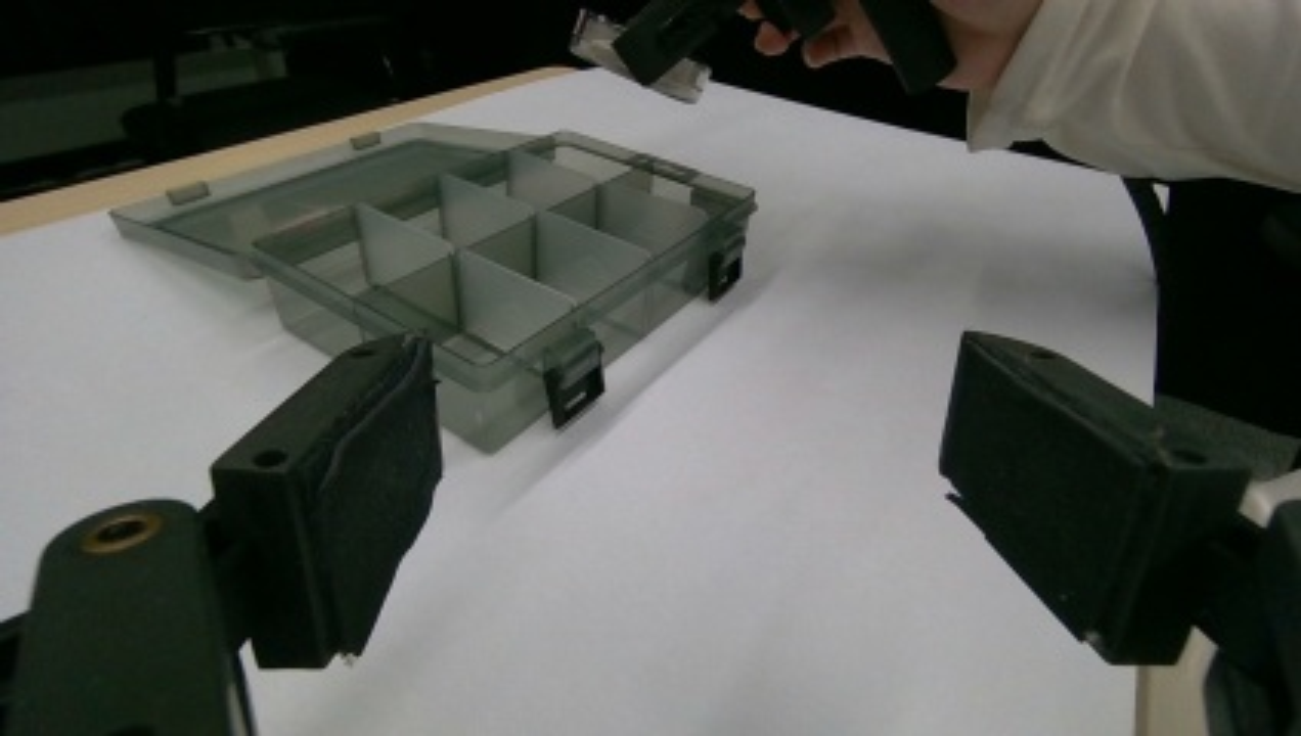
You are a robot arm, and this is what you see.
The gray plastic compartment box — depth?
Roughly 31.2 cm.

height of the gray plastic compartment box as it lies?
Roughly 4.3 cm.

